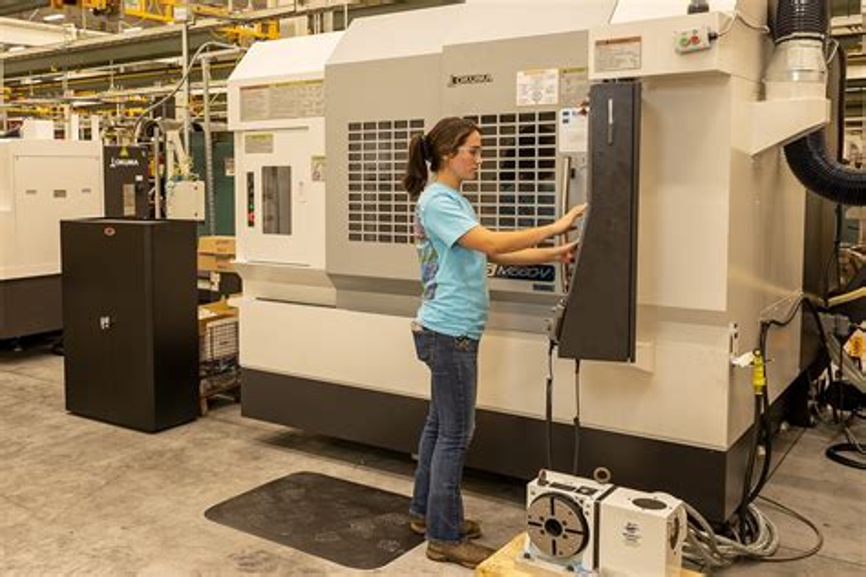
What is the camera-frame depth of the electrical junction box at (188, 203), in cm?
574.6
